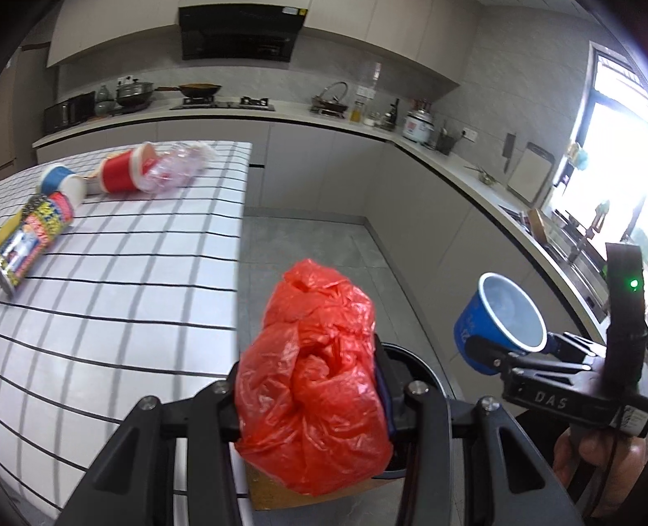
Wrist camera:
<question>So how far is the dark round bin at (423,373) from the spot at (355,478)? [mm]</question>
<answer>405 millimetres.</answer>
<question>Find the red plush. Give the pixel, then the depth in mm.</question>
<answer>Red plush not visible.</answer>
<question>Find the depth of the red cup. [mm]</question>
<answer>235 millimetres.</answer>
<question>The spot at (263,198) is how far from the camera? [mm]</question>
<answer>1799 millimetres.</answer>
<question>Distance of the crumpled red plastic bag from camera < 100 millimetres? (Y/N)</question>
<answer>Y.</answer>
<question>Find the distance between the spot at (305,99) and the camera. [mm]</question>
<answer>1810 millimetres.</answer>
